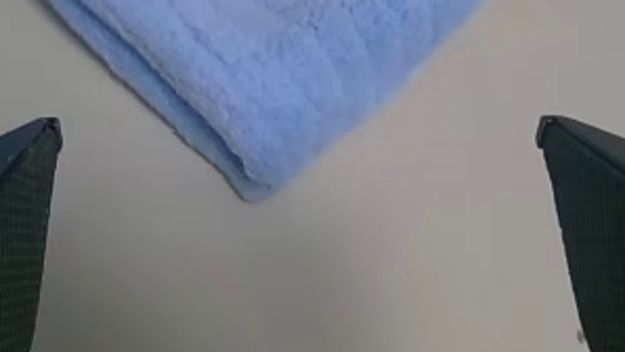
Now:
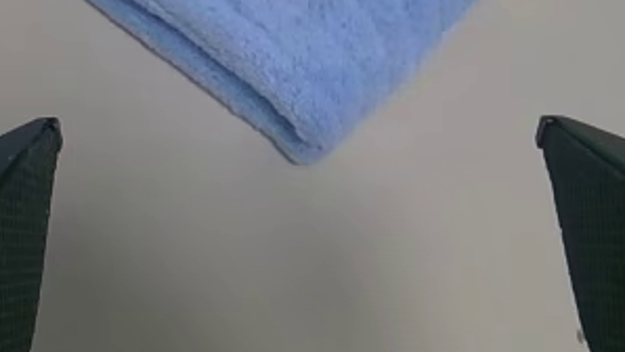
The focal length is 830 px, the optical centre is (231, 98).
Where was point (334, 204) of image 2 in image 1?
[283, 241]
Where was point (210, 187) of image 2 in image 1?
[160, 216]
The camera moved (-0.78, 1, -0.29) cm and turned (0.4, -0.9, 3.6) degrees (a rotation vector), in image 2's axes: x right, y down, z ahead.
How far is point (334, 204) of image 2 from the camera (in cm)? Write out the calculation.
Match in image 1: (283, 241)
Lens distortion: small
With the camera's turn undone = (283, 241) rotated by (-0.4, 0.9, -3.6) degrees = (305, 243)
Shift in y = 243 - 204 = 39 px
Pixels from centre = 243 - 98 = 145 px
Depth = (focal length * move down - pixels from centre * move ahead) / shift = (830 * 1 - 145 * (-0.29)) / 39 = (830 - (-42.05)) / 39 = 872.05 / 39 = 22.4 cm
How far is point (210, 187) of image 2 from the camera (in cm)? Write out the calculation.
Match in image 1: (160, 216)
Lens distortion: small
With the camera's turn undone = (160, 216) rotated by (-0.4, 0.9, -3.6) degrees = (181, 226)
Shift in y = 226 - 187 = 39 px
Pixels from centre = 226 - 98 = 128 px
Depth = (focal length * move down - pixels from centre * move ahead) / shift = (830 * 1 - 128 * (-0.29)) / 39 = (830 - (-37.12)) / 39 = 867.12 / 39 = 22.2 cm
